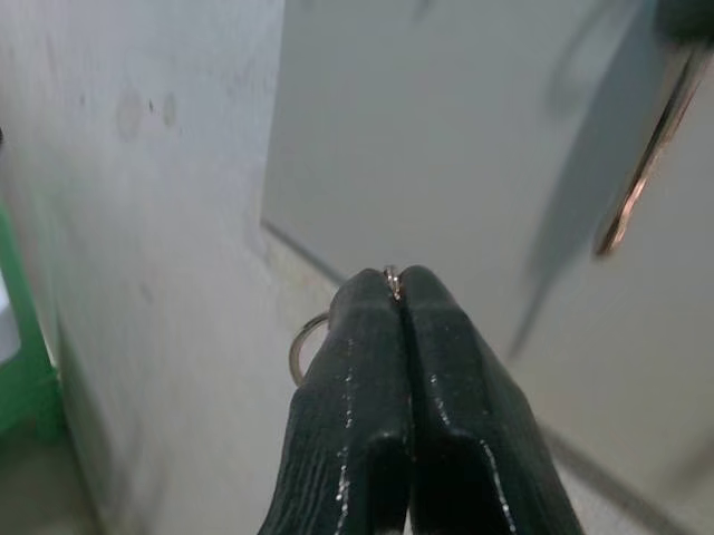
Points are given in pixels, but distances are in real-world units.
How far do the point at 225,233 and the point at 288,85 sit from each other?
10.9 centimetres

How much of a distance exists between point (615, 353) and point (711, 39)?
2.79 inches

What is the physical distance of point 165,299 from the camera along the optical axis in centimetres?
39.1

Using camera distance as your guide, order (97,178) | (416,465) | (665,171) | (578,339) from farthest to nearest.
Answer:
(97,178) > (578,339) > (665,171) > (416,465)

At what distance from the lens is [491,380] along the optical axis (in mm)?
63

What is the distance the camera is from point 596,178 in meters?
0.108

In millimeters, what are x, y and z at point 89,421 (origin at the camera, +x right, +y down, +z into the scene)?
(-481, 286, 814)

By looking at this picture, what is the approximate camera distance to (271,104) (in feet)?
0.706

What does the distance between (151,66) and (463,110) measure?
11.15 inches

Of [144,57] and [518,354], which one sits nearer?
[518,354]

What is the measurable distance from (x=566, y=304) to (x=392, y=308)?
65mm

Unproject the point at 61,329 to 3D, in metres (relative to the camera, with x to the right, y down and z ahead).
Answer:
(-0.559, 0.124, 0.855)

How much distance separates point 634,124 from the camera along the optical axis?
10.0 cm

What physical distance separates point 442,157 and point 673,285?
0.072 m

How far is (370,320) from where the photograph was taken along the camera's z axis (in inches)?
2.84

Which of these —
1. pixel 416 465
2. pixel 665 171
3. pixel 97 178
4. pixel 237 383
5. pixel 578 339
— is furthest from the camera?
pixel 97 178

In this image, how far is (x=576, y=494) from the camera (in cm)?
12.8

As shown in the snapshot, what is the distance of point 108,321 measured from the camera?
57.6 cm

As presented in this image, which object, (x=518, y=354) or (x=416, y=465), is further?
(x=518, y=354)

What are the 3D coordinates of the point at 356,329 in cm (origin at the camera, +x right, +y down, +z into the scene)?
(0.0, 1.0, 7.1)

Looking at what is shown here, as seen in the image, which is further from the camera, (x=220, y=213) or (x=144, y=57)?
(x=144, y=57)

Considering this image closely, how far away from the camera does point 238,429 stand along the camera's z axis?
31.1 cm

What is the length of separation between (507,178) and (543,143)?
14 millimetres
